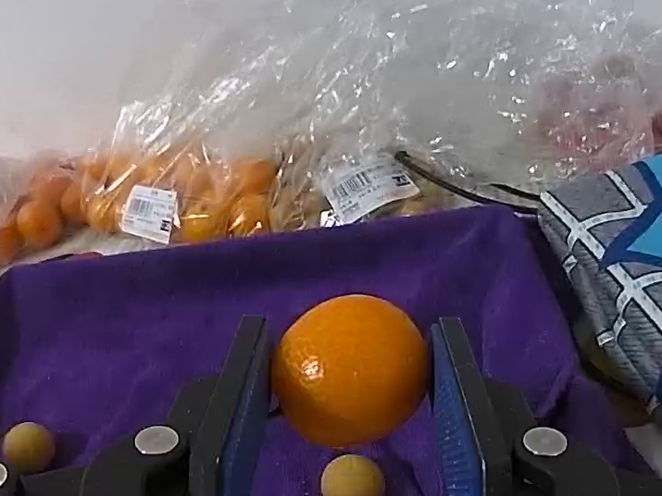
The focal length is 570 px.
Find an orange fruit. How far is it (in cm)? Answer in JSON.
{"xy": [352, 370], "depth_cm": 10.4}
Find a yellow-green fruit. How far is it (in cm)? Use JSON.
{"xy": [352, 483], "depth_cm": 18.8}
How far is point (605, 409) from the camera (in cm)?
18.1
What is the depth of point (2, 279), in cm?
32.8
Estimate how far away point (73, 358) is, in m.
0.302
